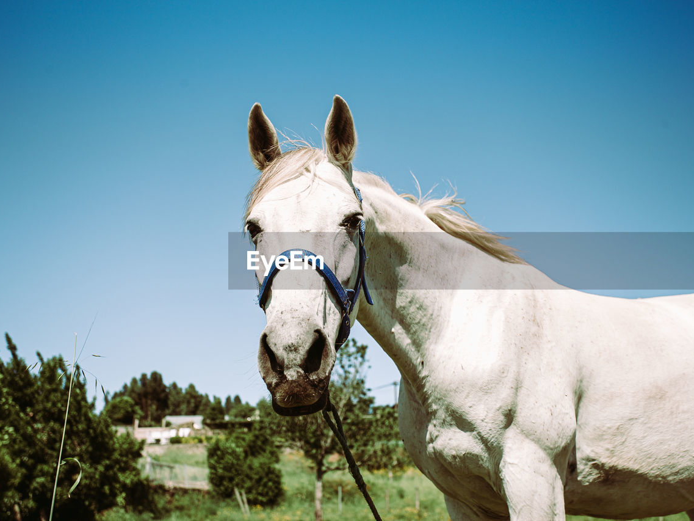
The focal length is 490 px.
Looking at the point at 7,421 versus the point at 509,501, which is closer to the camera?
the point at 509,501

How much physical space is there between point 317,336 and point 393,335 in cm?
98

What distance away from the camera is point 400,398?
3.36 metres

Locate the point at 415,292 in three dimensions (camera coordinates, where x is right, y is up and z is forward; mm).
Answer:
(417, -191, 2943)

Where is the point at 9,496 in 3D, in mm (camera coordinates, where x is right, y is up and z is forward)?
(-12188, -8523, 17543)

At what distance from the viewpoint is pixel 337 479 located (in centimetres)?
3247

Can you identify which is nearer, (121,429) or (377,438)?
(377,438)

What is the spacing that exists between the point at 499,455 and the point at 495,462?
0.05 metres

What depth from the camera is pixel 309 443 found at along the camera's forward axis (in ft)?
71.4

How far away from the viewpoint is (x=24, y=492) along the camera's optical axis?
21240 millimetres

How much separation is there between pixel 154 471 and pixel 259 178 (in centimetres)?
3325

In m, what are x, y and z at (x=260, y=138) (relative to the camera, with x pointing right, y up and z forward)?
(-0.53, 0.74, 2.97)

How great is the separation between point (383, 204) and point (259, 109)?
3.06 ft

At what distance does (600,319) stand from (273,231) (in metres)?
2.16

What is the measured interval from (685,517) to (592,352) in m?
18.1

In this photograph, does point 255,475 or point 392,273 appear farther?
point 255,475

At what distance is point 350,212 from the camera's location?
2412mm

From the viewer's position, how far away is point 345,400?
797 inches

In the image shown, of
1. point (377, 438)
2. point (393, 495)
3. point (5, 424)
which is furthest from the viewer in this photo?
point (393, 495)

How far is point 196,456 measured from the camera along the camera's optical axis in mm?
42870

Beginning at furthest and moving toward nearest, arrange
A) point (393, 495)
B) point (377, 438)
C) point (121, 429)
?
1. point (121, 429)
2. point (393, 495)
3. point (377, 438)

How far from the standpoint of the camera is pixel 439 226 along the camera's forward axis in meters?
3.37

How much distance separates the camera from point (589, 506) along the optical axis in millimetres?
2898
